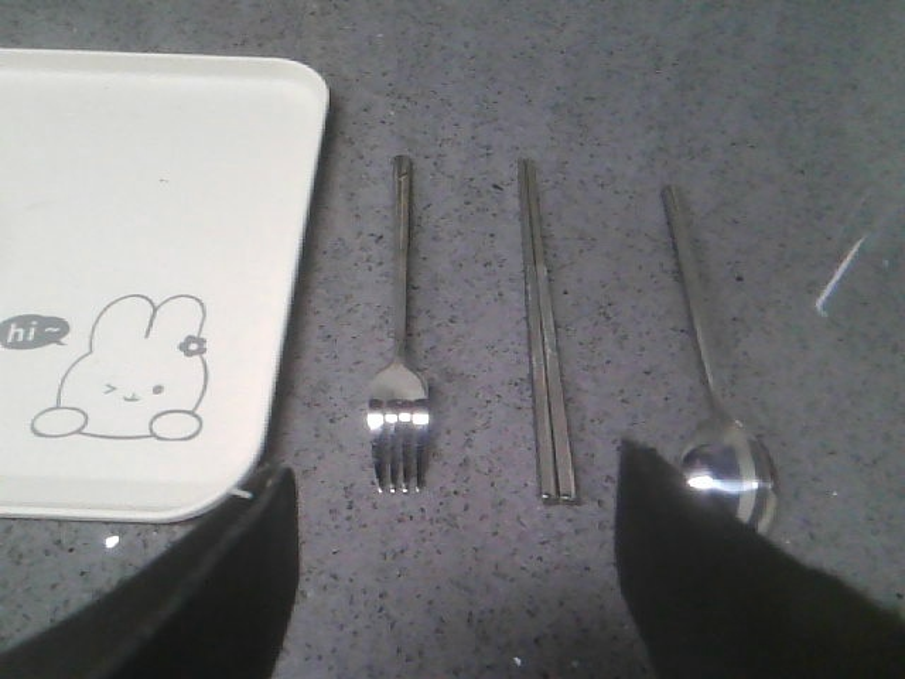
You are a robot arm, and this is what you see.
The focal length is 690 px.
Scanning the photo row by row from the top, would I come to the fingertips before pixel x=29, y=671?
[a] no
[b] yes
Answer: [b] yes
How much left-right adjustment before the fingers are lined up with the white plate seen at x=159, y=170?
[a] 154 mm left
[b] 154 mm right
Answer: [a] 154 mm left
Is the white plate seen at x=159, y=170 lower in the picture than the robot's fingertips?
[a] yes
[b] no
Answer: [b] no
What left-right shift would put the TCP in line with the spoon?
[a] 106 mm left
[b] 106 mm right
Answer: [b] 106 mm right
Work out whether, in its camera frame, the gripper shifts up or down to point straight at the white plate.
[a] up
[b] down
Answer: [a] up
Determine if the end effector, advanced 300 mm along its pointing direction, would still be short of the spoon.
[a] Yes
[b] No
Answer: [b] No
